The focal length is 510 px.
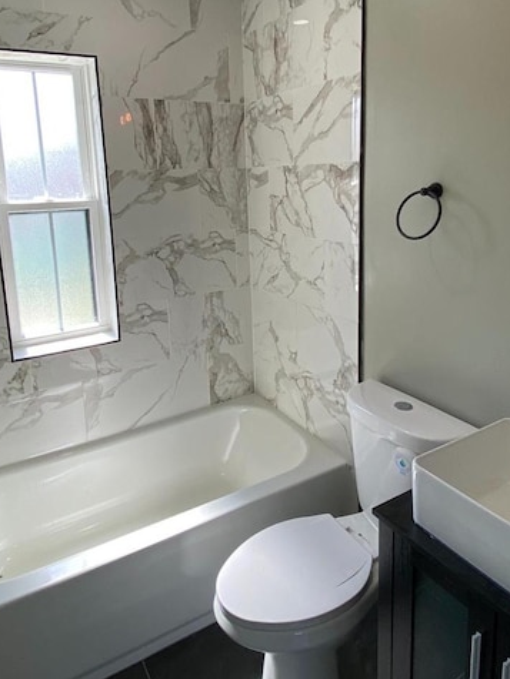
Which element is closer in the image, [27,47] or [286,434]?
[27,47]

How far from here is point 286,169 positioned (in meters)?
2.24

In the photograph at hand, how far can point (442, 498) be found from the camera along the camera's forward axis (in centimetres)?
119

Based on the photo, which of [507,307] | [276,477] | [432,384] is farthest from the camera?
[276,477]

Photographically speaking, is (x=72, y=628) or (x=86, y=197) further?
(x=86, y=197)

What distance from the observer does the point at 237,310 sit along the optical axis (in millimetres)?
2717

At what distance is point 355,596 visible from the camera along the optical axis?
159cm

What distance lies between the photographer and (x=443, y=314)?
5.51ft

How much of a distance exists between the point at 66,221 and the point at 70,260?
178 millimetres

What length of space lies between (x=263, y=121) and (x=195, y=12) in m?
0.59

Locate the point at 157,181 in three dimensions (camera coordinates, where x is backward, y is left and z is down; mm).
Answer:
(-2301, 452, -746)

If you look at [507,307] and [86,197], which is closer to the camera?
[507,307]

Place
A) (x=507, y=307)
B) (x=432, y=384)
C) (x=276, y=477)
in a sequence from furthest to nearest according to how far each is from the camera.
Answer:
(x=276, y=477) > (x=432, y=384) > (x=507, y=307)

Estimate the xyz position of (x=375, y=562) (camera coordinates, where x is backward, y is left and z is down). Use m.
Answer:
(-1.70, -0.37, 0.66)

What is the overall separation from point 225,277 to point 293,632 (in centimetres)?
159

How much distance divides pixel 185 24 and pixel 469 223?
5.26ft

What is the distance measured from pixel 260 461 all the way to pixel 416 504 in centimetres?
143

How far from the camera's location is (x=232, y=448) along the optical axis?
275 centimetres

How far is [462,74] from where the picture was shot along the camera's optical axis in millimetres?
1415

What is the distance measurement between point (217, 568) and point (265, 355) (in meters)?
1.04

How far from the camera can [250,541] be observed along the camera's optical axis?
1785mm

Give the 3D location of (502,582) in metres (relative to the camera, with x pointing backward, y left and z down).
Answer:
(-1.11, -0.49, 0.47)

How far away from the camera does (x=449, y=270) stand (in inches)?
63.7
